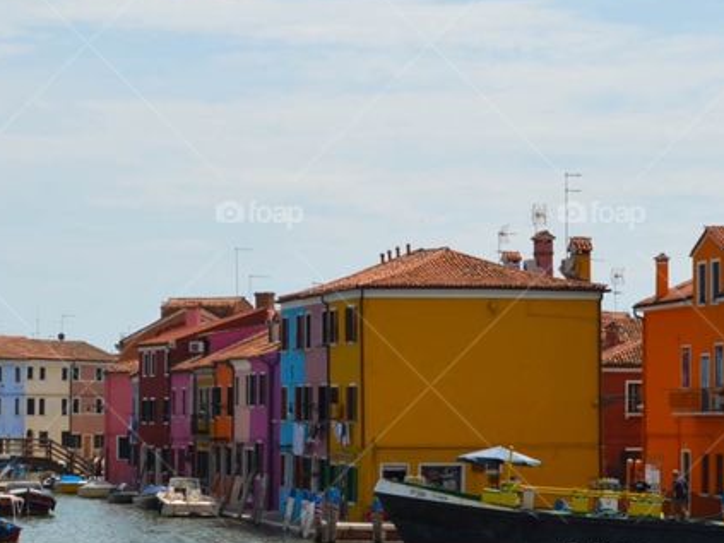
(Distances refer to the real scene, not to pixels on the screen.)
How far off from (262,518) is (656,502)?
16991mm

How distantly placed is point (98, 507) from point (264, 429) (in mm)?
11462

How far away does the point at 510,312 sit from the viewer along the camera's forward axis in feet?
180

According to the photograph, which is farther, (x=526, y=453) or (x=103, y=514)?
(x=103, y=514)

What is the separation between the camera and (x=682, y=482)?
54894mm

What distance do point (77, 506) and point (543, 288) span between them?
28.2 meters

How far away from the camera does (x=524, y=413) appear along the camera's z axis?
54.9 meters

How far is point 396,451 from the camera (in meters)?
54.6

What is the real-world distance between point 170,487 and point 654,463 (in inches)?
849

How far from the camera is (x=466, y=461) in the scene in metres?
52.6

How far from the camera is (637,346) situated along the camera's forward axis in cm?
6672

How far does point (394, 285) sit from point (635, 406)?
42.0 ft

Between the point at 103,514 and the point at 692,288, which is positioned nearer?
the point at 692,288

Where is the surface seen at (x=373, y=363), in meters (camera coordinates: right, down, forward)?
(0.28, 2.18, 55.01)

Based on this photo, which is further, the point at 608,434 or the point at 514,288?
the point at 608,434

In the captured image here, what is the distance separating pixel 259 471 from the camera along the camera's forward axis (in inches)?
2687

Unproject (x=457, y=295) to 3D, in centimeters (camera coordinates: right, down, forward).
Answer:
(224, 56, 5473)

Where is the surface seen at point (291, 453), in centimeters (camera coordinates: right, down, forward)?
(-189, 489, 6270)

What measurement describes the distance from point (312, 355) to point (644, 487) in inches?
370

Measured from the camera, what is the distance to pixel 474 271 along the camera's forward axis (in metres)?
55.5

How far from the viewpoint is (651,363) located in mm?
59083
